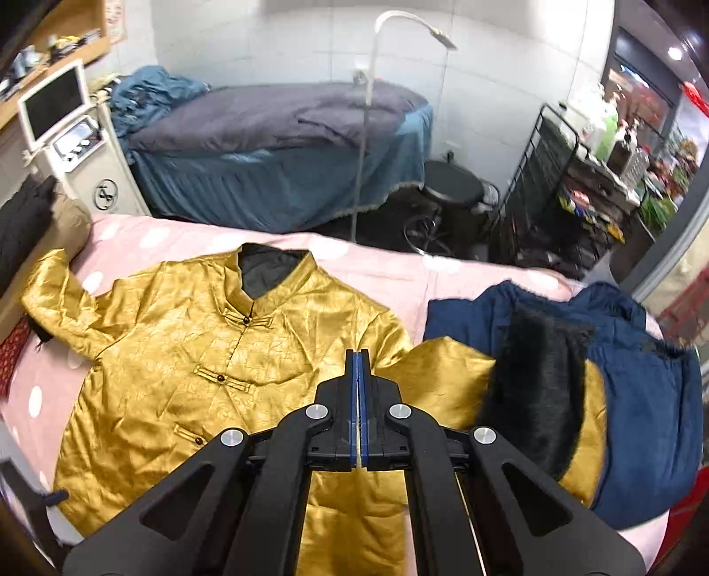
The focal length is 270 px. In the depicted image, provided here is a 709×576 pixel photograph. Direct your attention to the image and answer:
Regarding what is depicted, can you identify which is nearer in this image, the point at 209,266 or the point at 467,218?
the point at 209,266

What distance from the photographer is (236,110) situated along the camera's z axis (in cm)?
93.0

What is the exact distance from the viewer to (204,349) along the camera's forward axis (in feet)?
1.022

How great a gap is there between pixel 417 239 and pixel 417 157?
52.1 centimetres

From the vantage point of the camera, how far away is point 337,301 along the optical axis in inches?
14.02

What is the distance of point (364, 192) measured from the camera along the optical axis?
0.901 metres

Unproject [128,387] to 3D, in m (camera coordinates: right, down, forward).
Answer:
(-0.298, 0.130, 0.251)

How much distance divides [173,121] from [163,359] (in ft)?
4.660

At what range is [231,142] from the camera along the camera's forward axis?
2.855 feet

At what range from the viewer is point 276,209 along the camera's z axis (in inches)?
40.87

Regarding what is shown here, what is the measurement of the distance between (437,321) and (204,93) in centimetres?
198.0

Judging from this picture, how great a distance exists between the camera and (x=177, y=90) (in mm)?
1087

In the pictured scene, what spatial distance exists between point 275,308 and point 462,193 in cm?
90.4

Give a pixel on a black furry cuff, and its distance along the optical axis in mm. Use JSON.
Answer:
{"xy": [536, 382], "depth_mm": 161}

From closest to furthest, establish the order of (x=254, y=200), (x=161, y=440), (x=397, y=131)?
(x=161, y=440) < (x=397, y=131) < (x=254, y=200)

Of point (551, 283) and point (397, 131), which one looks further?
point (397, 131)

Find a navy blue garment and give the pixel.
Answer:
[642, 398]

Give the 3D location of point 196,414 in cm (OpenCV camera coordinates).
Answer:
(-18.6, 14.9, 25.9)

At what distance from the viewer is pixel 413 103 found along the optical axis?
2.671ft
